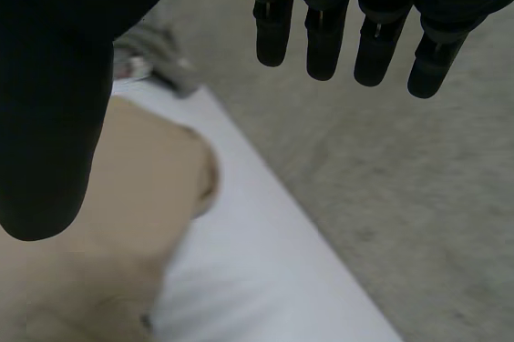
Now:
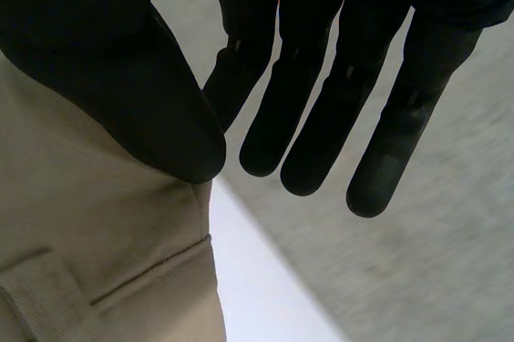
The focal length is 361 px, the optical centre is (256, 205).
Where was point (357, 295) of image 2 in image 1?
[445, 339]
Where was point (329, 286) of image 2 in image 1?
[417, 330]
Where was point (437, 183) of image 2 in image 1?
out of view
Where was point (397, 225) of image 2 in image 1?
[483, 276]
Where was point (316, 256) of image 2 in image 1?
[404, 301]
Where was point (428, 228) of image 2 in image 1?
out of view
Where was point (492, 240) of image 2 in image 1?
out of view
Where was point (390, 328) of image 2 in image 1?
out of view
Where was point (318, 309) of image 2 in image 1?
out of view
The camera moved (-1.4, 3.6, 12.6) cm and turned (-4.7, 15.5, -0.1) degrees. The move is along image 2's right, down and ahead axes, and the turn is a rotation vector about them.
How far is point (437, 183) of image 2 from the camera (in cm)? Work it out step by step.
Match in image 1: out of view, so can't triangulate
Estimated depth ≈ 52.2 cm
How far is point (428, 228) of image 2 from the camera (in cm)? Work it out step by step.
Match in image 1: out of view, so can't triangulate
Estimated depth ≈ 53.2 cm
